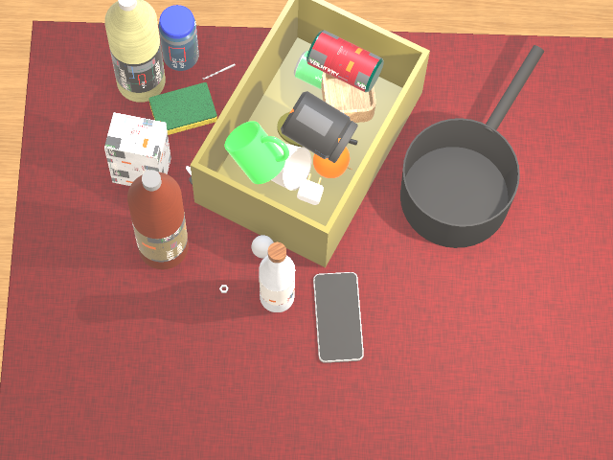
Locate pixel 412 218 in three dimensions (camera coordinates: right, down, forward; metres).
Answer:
(0.184, -0.021, 2.990)

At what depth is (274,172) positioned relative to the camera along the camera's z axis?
291.4 cm

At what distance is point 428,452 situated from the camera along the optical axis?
2887 millimetres

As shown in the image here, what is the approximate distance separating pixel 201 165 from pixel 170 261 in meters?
0.190

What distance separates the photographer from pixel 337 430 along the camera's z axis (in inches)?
114.09

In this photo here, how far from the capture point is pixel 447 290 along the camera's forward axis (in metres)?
2.988

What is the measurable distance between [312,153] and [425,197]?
216mm

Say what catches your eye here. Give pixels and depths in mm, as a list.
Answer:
- jar [319,126]: 2902 mm
- can [345,60]: 2964 mm

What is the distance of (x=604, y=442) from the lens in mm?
2898

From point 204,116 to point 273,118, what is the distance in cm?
12.5

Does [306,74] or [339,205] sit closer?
[339,205]

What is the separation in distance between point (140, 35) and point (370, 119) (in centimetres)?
43.6

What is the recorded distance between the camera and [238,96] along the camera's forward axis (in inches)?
115.48

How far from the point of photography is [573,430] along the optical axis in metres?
2.904

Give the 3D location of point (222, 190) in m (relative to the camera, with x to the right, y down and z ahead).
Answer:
(-0.142, -0.067, 2.908)

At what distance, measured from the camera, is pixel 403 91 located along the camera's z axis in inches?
115.44
